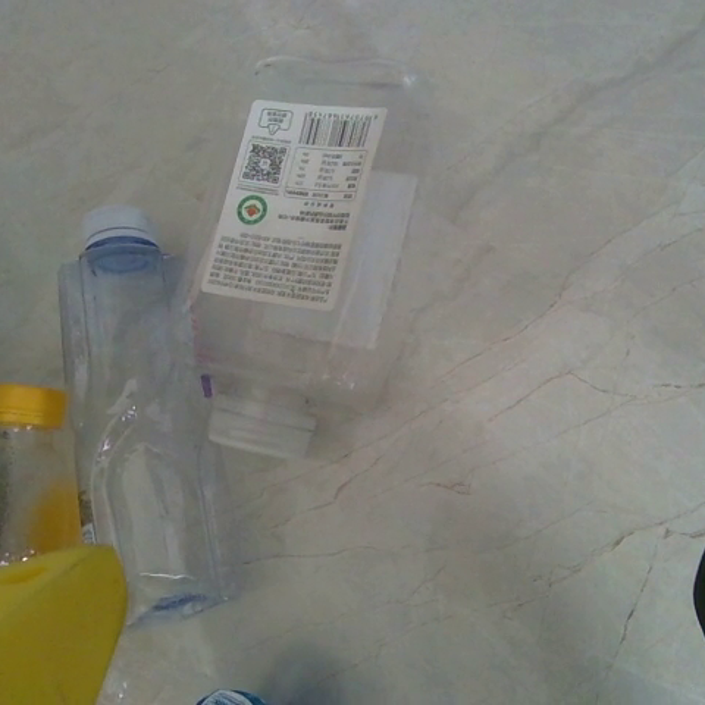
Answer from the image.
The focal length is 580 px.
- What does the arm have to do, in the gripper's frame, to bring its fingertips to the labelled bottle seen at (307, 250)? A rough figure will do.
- left by 4 cm; up by 1 cm; forward by 15 cm
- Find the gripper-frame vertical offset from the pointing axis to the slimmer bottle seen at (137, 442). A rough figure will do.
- down by 6 cm
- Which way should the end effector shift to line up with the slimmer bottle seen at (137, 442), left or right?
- left
